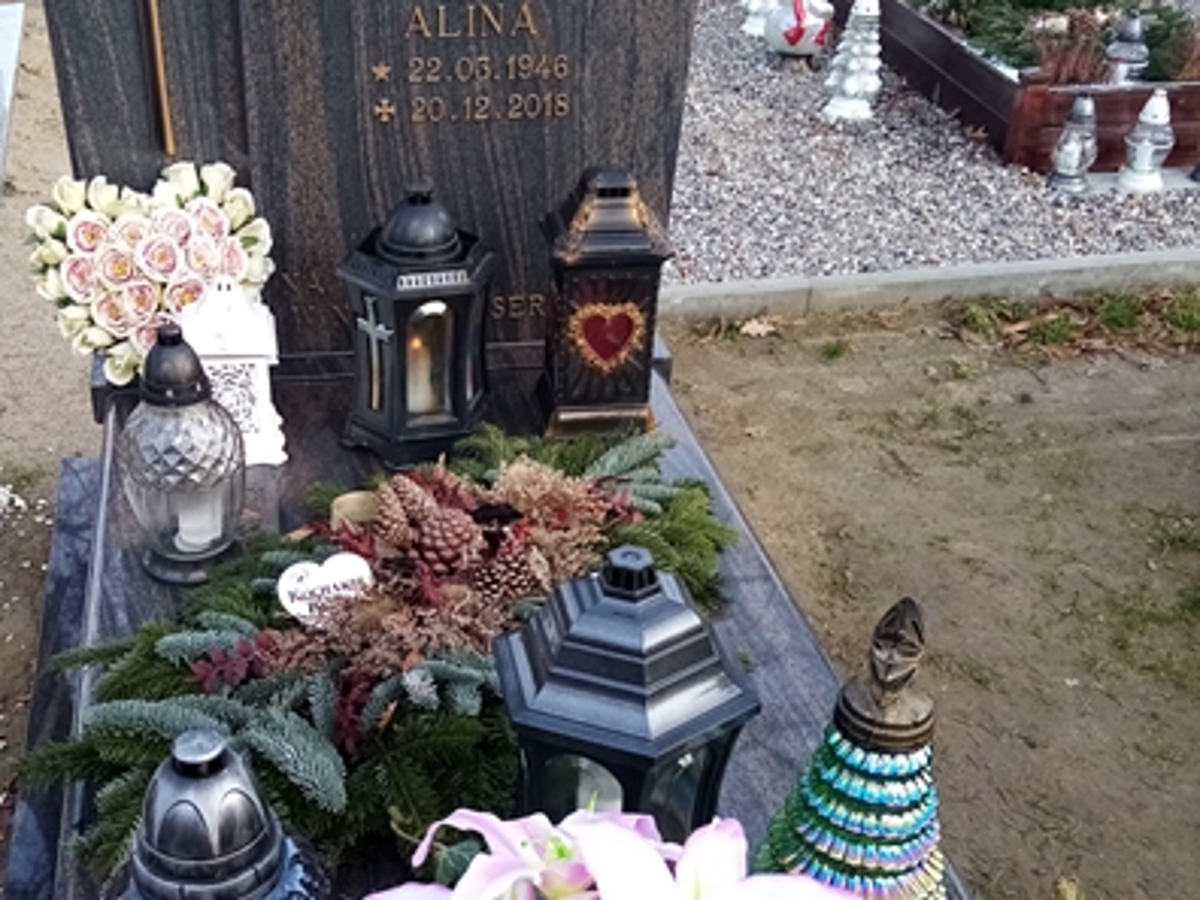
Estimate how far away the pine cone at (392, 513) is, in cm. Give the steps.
Edges: (396, 476), (396, 549)
True span ≈ 8.9 cm
Span in pixels = 549 − 476 = 73 px
Focal length ≈ 1450 px
Distance from the camera = focal length × true span / span in pixels = 1450 × 8.9 / 73 = 176.8 cm
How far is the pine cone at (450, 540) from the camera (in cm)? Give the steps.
Edges: (447, 506), (447, 576)
True span ≈ 7.2 cm
Span in pixels = 576 − 506 = 70 px
Distance from the camera = focal length × true span / span in pixels = 1450 × 7.2 / 70 = 149.1 cm
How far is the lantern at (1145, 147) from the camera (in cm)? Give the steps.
Edges: (1163, 87), (1137, 194)
True span ≈ 24.4 cm
Span in pixels = √((1163 − 1137)² + (194 − 87)²) = 110 px
Distance from the camera = focal length × true span / span in pixels = 1450 × 24.4 / 110 = 321.6 cm
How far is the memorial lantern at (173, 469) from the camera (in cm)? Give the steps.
Edges: (175, 323), (173, 584)
True span ≈ 30.2 cm
Span in pixels = √((175 − 173)² + (584 − 323)²) = 261 px
Distance from the camera = focal length × true span / span in pixels = 1450 × 30.2 / 261 = 167.8 cm
